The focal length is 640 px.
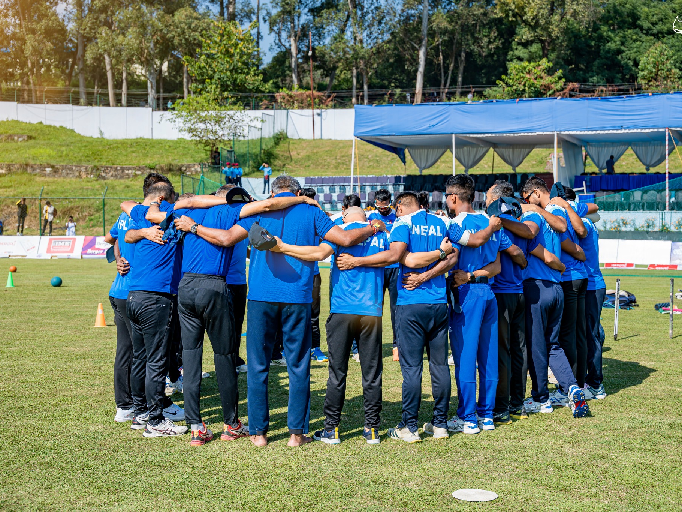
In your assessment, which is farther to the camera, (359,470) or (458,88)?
(458,88)

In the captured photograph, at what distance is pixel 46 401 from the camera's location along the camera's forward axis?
6.45 metres

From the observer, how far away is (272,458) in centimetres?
496

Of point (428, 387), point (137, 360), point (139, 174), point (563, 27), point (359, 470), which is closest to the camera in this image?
point (359, 470)

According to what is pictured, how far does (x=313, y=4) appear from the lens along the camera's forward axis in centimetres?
5984

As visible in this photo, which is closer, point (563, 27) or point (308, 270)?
point (308, 270)

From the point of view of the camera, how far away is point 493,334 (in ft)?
18.8

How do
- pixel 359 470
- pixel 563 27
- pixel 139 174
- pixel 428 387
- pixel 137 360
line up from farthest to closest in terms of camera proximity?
pixel 563 27, pixel 139 174, pixel 428 387, pixel 137 360, pixel 359 470

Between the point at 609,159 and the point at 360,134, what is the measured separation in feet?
46.7

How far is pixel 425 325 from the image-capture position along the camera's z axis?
5405 mm

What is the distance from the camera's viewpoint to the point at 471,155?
38.5 metres

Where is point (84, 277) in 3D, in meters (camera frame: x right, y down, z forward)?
(-7.64, 0.65, 19.22)

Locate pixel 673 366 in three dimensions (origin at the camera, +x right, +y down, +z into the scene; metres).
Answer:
(4.21, 1.39, 7.95)

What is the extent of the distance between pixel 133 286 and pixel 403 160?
105ft

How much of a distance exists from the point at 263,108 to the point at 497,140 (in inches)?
897

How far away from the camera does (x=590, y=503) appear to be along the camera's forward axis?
405 centimetres

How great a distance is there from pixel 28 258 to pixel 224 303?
24.6 meters

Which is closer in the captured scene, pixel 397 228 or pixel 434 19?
pixel 397 228

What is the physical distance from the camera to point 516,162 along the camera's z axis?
38.1 metres

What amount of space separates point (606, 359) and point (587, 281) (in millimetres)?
2328

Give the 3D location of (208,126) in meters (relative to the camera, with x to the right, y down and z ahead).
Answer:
(-9.10, -8.86, 43.97)

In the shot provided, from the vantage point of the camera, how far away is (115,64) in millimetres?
56880

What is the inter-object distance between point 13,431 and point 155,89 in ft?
197
